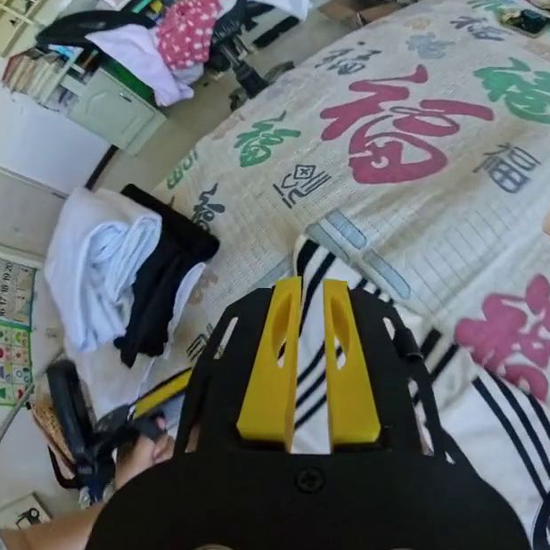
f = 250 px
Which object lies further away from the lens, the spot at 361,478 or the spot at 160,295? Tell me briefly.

The spot at 160,295 lies farther out.

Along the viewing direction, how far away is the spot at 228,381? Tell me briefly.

I'd say 7.3 cm.

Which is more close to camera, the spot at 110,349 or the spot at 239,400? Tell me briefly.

The closer one is the spot at 239,400.

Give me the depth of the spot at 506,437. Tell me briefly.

10.9 cm, roughly.

